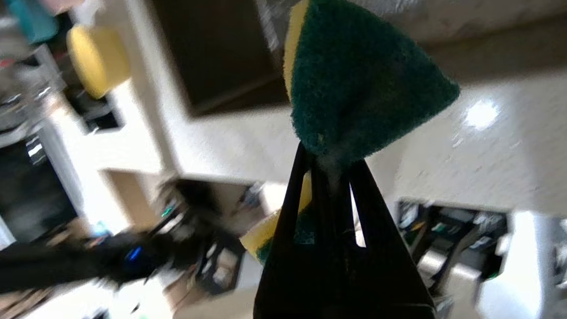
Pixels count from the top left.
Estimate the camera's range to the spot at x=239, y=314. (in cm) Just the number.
40.4
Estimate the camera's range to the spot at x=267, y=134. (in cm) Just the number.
41.1
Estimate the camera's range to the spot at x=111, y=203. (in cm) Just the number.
127.0
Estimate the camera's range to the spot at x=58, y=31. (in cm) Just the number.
74.6
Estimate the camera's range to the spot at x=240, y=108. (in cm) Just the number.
46.5
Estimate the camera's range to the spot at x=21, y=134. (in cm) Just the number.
116.3
